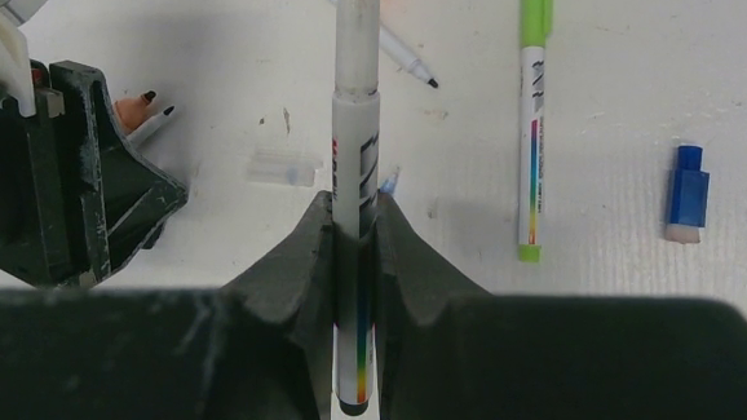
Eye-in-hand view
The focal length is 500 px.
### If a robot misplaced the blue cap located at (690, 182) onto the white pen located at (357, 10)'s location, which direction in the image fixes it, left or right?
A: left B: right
B

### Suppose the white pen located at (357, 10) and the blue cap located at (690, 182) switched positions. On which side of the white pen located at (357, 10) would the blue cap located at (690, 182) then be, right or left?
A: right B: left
B

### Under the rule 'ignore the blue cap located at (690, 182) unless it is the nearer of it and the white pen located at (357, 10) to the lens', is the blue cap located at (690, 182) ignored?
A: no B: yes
B

